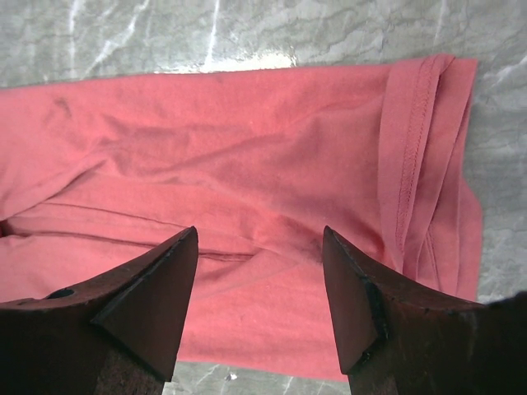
Suppose the doubled-over hem and a cup placed at the exact middle of the image trade positions. Which way does the doubled-over hem travel, right or left? Answer: Left
To look directly at the doubled-over hem, should a person sharing the camera's viewpoint turn right or left? Answer: Right
